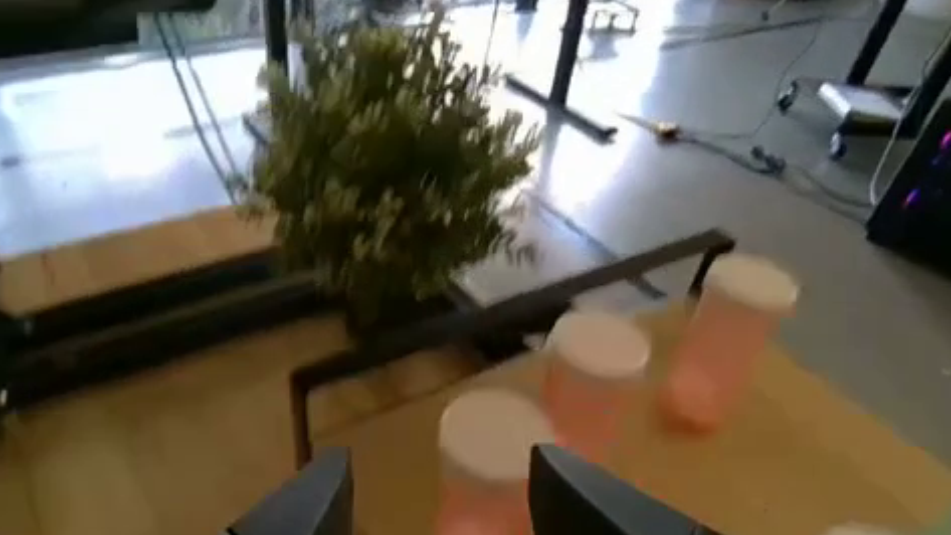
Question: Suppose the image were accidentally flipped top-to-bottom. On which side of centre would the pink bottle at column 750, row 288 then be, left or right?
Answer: right

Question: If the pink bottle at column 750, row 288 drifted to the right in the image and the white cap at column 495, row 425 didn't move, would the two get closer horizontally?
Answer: no

